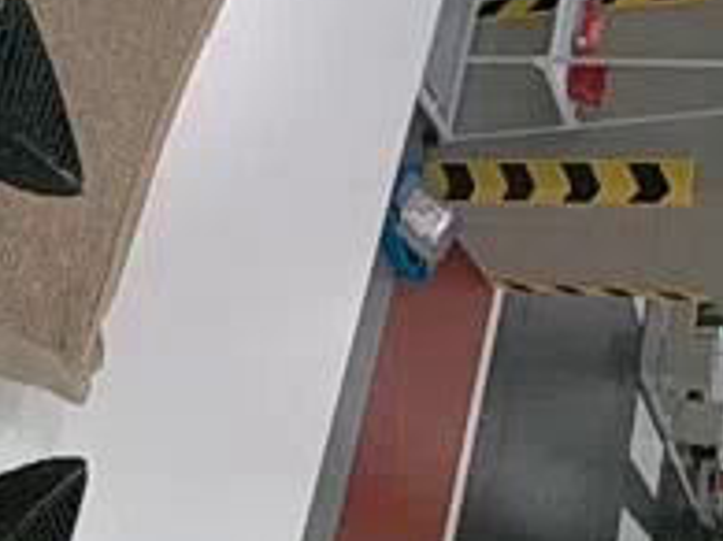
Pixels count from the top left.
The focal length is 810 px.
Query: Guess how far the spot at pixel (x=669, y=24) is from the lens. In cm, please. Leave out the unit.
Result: 239
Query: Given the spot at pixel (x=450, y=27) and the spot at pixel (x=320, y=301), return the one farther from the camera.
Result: spot at pixel (x=450, y=27)
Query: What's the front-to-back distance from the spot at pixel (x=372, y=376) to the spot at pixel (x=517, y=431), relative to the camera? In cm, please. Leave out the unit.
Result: 132
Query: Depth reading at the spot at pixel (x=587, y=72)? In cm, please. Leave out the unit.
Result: 220
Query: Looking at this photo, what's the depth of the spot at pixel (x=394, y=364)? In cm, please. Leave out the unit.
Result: 247
